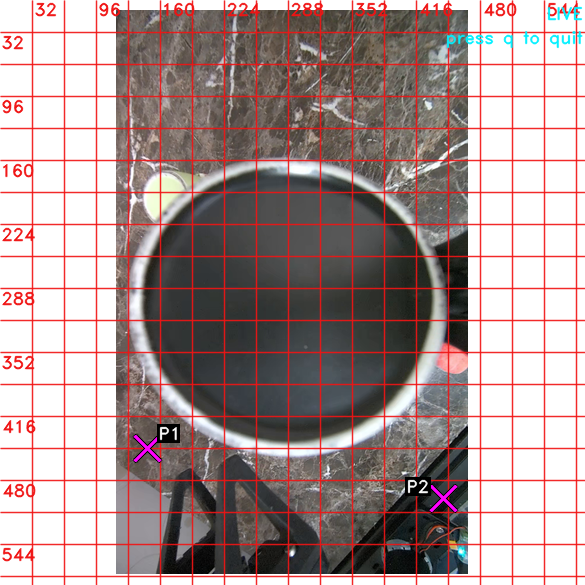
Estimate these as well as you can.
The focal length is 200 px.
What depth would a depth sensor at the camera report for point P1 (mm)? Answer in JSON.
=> {"answer_mm": 449}
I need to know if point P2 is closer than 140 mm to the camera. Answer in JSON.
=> {"answer": false}
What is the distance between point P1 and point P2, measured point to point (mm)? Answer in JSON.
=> {"answer_mm": 550}
